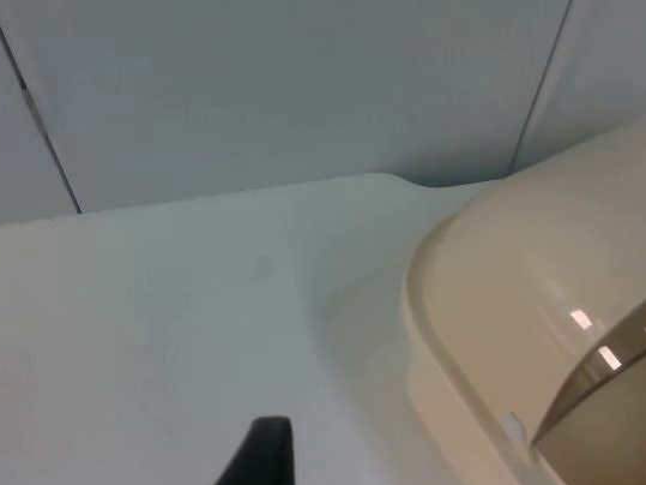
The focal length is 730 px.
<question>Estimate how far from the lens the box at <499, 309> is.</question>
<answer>377 mm.</answer>
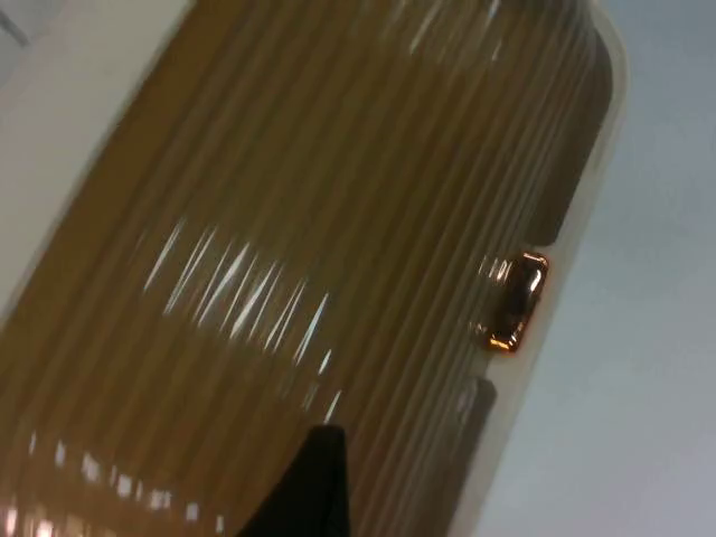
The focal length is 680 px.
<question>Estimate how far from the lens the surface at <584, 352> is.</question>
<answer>397 mm.</answer>
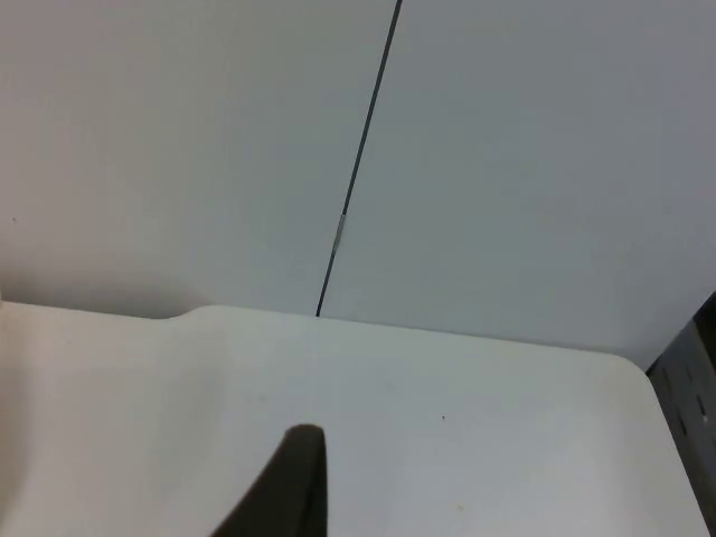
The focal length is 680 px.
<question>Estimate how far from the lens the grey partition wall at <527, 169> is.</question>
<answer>585 mm.</answer>
